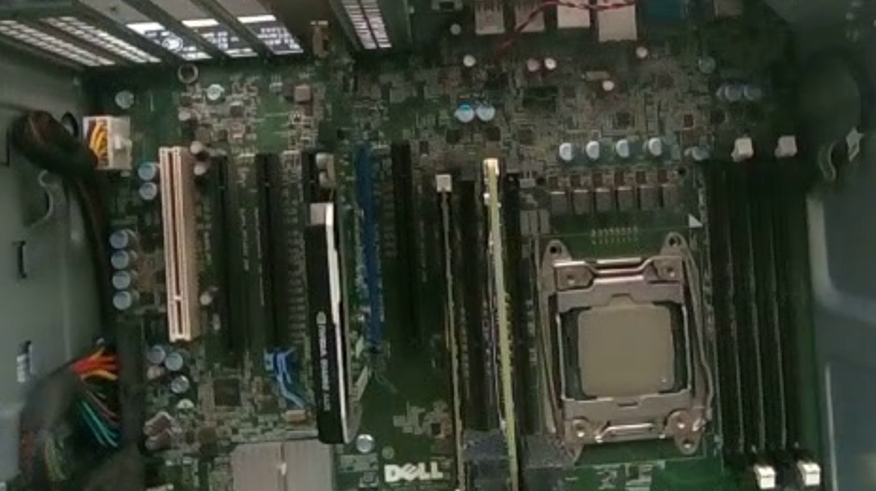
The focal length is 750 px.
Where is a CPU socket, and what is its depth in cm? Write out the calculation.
Pixel: (622, 320)
Edges: (620, 258), (631, 438)
Size in the image = √((631 - 620)² + (438 - 258)²) = 180 px
Actual size ≈ 8.2 cm
Distance from the camera = focal length × actual size / size in the image = 750 × 8.2 / 180 = 34.2 cm
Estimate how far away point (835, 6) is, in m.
0.275
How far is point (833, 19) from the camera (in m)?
0.300
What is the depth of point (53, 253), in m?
0.305
